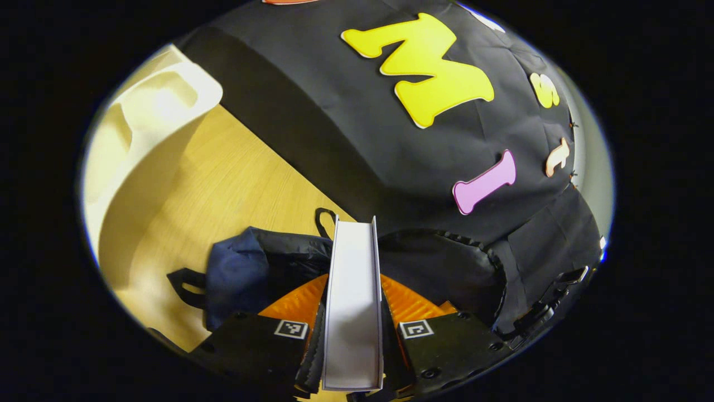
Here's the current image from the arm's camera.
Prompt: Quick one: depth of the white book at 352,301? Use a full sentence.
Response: Relative to the camera, the white book at 352,301 sits at a depth of 9.9 cm.

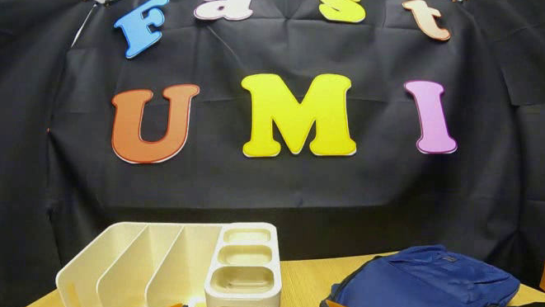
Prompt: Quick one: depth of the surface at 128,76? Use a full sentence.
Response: Relative to the camera, the surface at 128,76 sits at a depth of 80.6 cm.

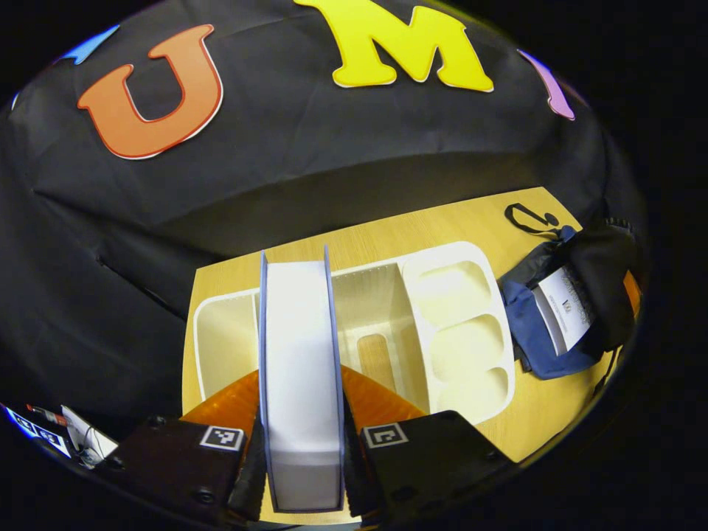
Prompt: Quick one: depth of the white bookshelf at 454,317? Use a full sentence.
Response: Relative to the camera, the white bookshelf at 454,317 sits at a depth of 22.6 cm.

